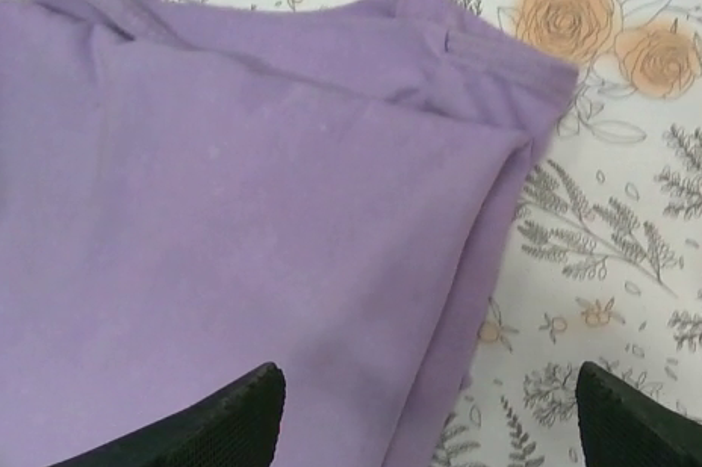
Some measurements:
fingertips to the flowered cover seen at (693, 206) along approach axis ... 8.8 centimetres
fingertip distance (the lilac cloth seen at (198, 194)) ... 14.2 centimetres
gripper lateral delta to the flowered cover ... right 9.8 centimetres
